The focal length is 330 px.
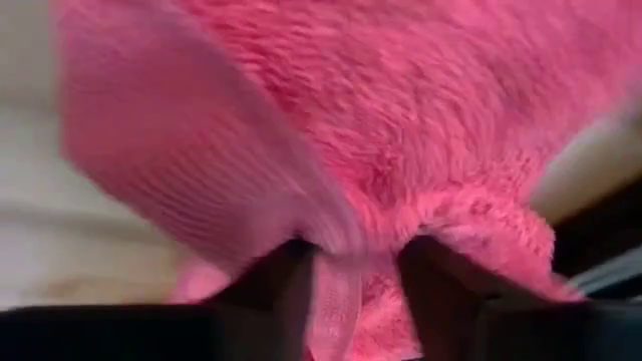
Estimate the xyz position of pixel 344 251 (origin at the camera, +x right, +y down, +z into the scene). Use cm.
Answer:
(0.7, 2.2, 10.6)

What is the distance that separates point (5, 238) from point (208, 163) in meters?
0.065

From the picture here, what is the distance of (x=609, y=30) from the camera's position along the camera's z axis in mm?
81

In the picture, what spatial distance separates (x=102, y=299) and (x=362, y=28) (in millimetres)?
133

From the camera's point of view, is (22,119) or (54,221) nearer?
(22,119)

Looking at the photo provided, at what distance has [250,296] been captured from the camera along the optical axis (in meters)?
0.061

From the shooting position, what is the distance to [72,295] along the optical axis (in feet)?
0.393

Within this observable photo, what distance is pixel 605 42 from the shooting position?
0.274 ft

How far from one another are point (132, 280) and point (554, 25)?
6.22 inches

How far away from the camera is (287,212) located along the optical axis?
0.322 feet

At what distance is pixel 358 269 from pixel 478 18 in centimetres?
8.1

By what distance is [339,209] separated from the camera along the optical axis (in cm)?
9.7

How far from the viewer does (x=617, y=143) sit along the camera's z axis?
102 millimetres

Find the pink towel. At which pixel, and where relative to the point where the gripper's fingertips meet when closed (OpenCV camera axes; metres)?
[345,286], offset (-0.003, 0.018, 0.006)

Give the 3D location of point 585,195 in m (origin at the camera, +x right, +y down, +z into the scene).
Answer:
(0.091, 0.005, 0.113)

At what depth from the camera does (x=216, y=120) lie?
0.084 metres
